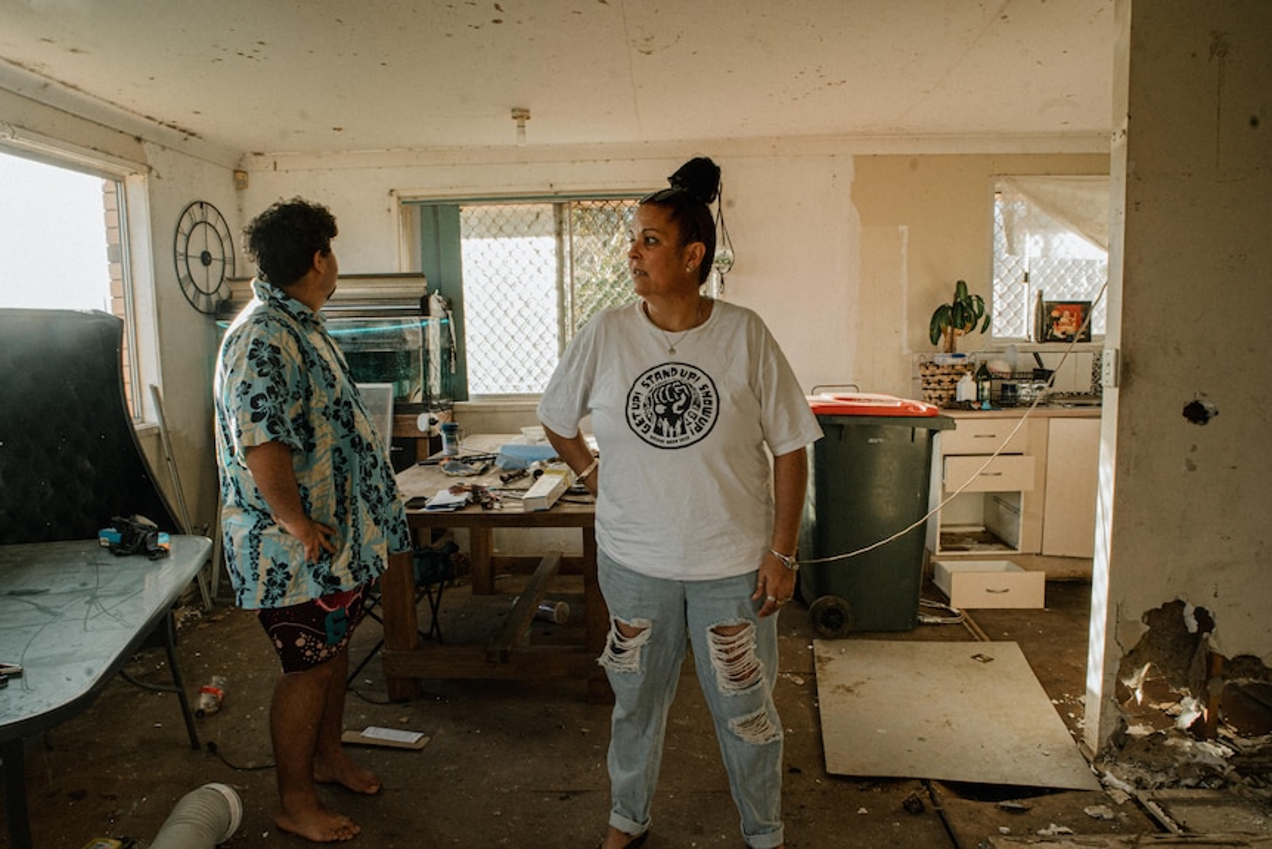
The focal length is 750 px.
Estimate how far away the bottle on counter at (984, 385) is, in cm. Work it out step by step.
Endpoints: (983, 362), (983, 410)
Real span ≈ 28.4 cm
Apparent span = 410 − 362 = 48 px
Distance from the camera = focal length × real span / apparent span = 750 × 28.4 / 48 = 443.8 cm
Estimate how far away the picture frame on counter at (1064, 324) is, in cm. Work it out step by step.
Endpoints: (1037, 323), (1091, 322)
Real span ≈ 33.4 cm
Apparent span = √((1091 − 1037)² + (323 − 322)²) = 54 px
Distance from the camera = focal length × real span / apparent span = 750 × 33.4 / 54 = 463.9 cm
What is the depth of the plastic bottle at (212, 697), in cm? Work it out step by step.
Endpoints: (217, 676), (204, 717)
Real span ≈ 16.9 cm
Apparent span = √((217 − 204)² + (717 − 676)²) = 43 px
Distance from the camera = focal length × real span / apparent span = 750 × 16.9 / 43 = 294.8 cm
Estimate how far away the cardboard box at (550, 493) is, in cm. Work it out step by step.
Endpoints: (564, 469), (528, 512)
Real span ≈ 20.2 cm
Apparent span = √((564 − 528)² + (512 − 469)²) = 56 px
Distance from the camera = focal length × real span / apparent span = 750 × 20.2 / 56 = 270.5 cm
